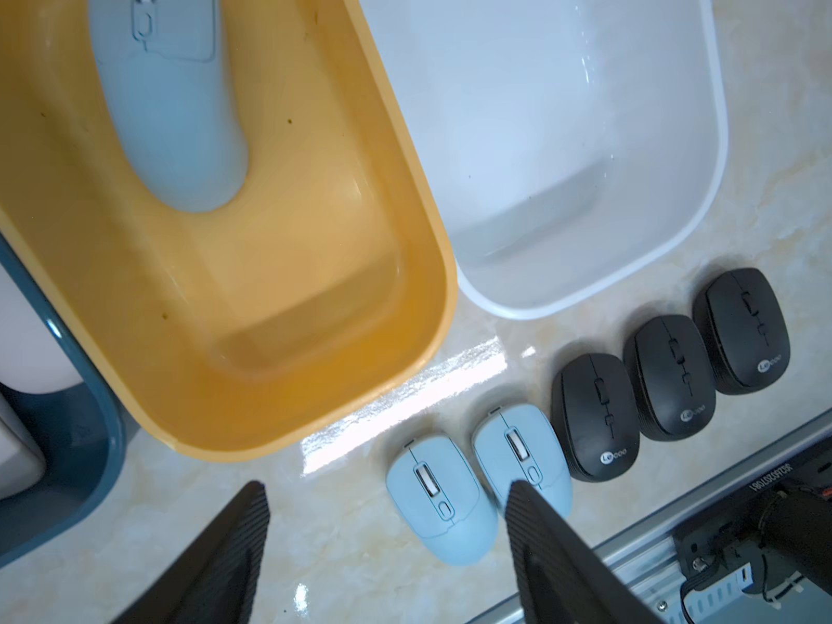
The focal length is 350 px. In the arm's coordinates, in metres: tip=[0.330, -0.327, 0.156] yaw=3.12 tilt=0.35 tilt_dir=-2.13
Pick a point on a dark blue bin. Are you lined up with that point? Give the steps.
Dark blue bin: at (77, 425)
Where the gripper would land: (360, 380)
Gap right in the image: about -0.168 m
Gap up in the image: about -0.038 m
Image right, in the arm's axes = (cos(yaw), sin(yaw)) = (cos(3.12), sin(3.12)) = (-1.000, 0.022)
Image up, in the arm's axes = (-sin(yaw), cos(yaw)) = (-0.022, -1.000)
Move = gap right * image right + gap up * image up = -0.168 * (-1.000, 0.022) + (-0.038) * (-0.022, -1.000) = (0.169, 0.034) m
New position = tip + move = (0.330, -0.327) + (0.169, 0.034) = (0.499, -0.293) m
Length of the move = sqrt(0.169^2 + 0.034^2) = 0.172 m
Lined up (within 0.02 m)? 0.172 >= 0.02, so no
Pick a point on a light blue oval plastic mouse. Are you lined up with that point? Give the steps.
Light blue oval plastic mouse: at (156, 42)
Where the gripper would land: (360, 380)
Gap right in the image: about -0.085 m
Gap up in the image: about 0.147 m
Image right, in the arm's axes = (cos(yaw), sin(yaw)) = (cos(3.12), sin(3.12)) = (-1.000, 0.022)
Image up, in the arm's axes = (-sin(yaw), cos(yaw)) = (-0.022, -1.000)
Move = gap right * image right + gap up * image up = -0.085 * (-1.000, 0.022) + 0.147 * (-0.022, -1.000) = (0.082, -0.149) m
New position = tip + move = (0.330, -0.327) + (0.082, -0.149) = (0.412, -0.476) m
Length of the move = sqrt(0.082^2 + (-0.149)^2) = 0.170 m
Lined up (within 0.02 m)? 0.170 >= 0.02, so no
